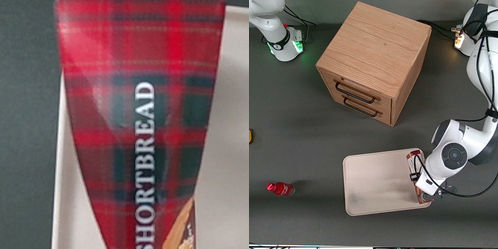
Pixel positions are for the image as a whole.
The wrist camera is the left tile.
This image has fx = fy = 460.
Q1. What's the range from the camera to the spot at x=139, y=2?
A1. The camera is 0.100 metres from the spot at x=139, y=2.

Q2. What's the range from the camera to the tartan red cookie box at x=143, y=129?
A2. The camera is 0.102 metres from the tartan red cookie box at x=143, y=129.

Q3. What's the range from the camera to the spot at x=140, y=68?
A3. The camera is 0.101 metres from the spot at x=140, y=68.

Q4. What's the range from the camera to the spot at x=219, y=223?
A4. The camera is 0.255 metres from the spot at x=219, y=223.

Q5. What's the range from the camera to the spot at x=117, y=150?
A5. The camera is 0.103 metres from the spot at x=117, y=150.

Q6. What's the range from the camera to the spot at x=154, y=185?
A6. The camera is 0.103 metres from the spot at x=154, y=185.

